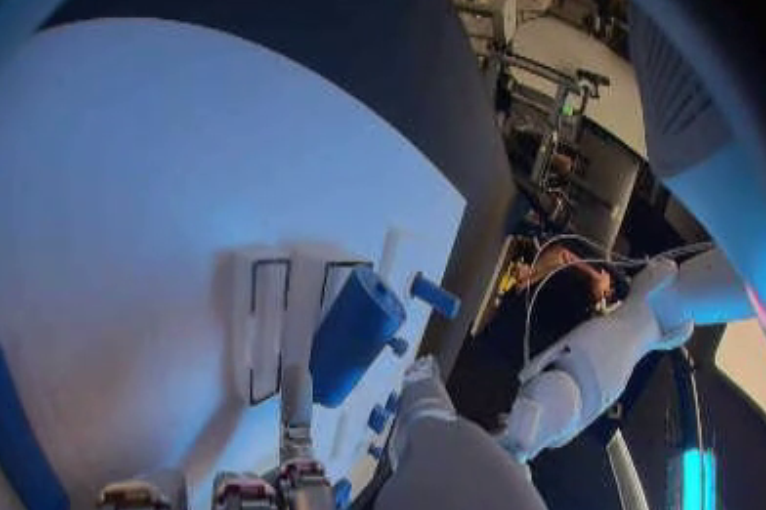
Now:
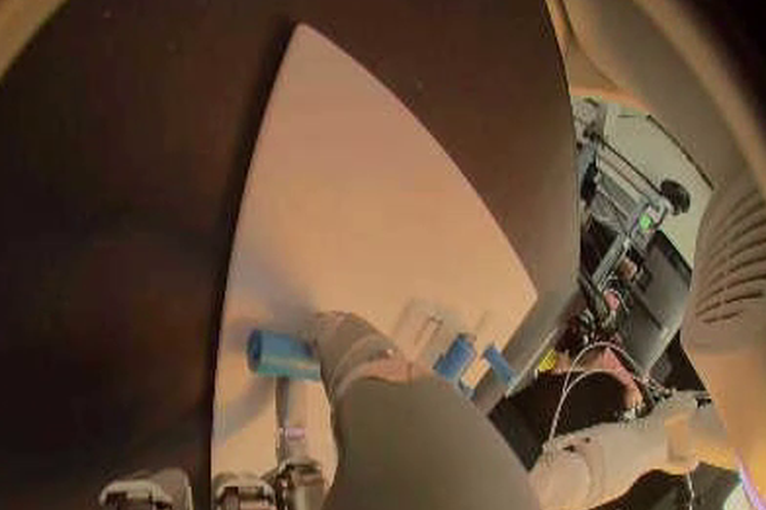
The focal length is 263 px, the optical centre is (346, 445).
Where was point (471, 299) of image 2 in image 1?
[358, 220]
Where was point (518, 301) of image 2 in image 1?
[442, 212]
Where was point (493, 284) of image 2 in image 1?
[388, 190]
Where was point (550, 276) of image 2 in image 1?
[476, 175]
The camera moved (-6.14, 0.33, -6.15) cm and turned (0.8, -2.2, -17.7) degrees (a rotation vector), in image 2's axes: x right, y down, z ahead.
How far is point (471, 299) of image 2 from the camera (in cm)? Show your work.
In image 1: (358, 220)
Lens distortion: too large to triangulate
Depth by eye ≈ 19.0 cm
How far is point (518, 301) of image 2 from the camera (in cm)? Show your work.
In image 1: (442, 212)
Lens distortion: too large to triangulate
Depth by eye ≈ 26.0 cm
